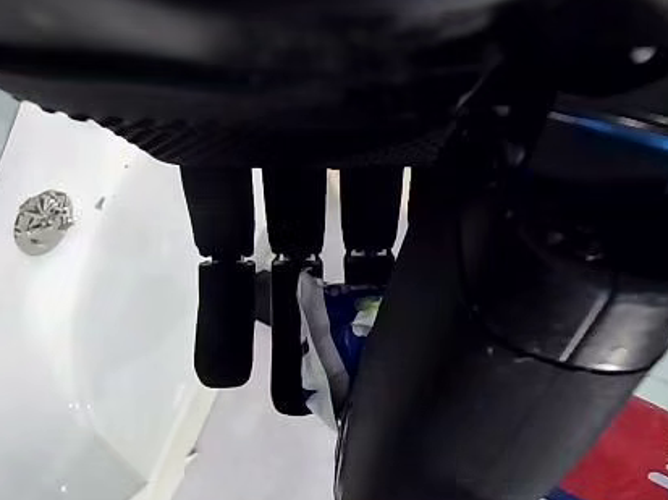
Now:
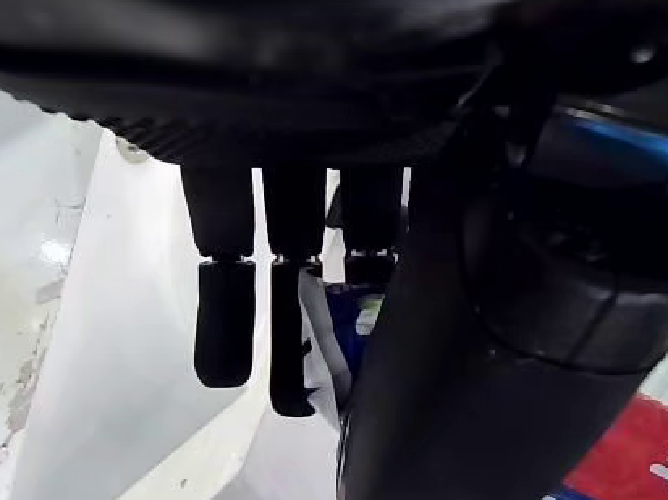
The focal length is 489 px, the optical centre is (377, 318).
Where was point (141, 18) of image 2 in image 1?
on the gripper
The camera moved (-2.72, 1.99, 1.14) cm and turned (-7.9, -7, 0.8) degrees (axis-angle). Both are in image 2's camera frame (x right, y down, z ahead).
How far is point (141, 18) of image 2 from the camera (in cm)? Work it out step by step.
In image 1: it moves with the camera, so can't triangulate
Depth ~ 4.1 cm
